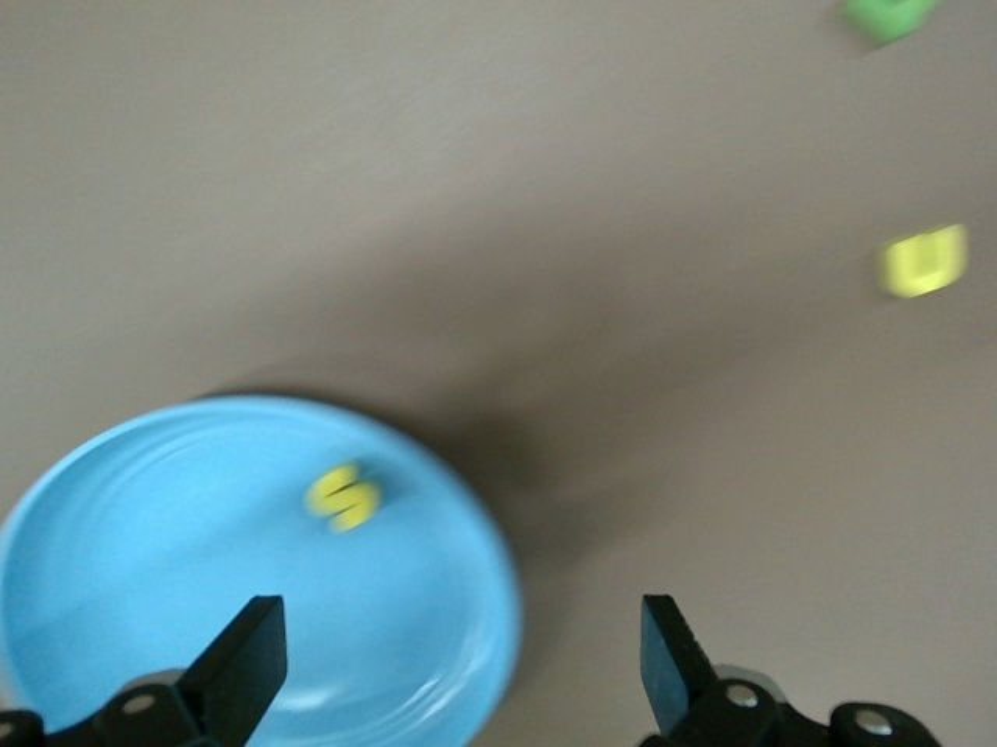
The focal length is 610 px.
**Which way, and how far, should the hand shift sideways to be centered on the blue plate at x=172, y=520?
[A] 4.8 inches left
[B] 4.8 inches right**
A

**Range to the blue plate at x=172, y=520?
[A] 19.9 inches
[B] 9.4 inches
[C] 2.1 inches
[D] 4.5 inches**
B

